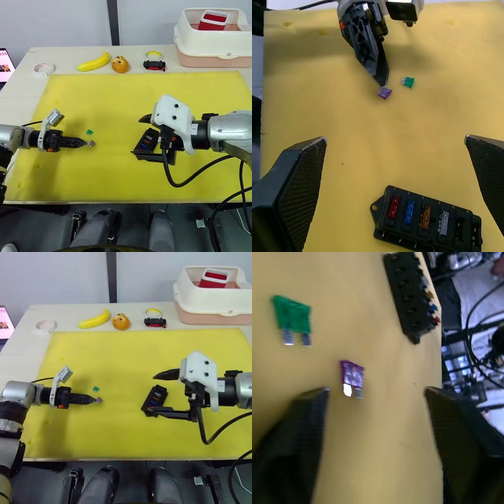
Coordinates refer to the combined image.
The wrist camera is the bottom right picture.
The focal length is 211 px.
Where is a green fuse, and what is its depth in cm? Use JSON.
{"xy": [292, 316], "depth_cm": 9.6}
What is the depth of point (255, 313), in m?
0.08
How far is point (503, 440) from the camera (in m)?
0.06
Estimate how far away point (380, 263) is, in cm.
24.6
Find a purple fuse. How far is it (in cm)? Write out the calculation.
Location: (352, 377)
Opposite edges: (352, 362), (352, 396)
Size in the image = 396 - 362 = 34 px
Actual size ≈ 2.1 cm
Distance = focal length · actual size / size in the image = 211 · 2.1 / 34 = 13.0 cm
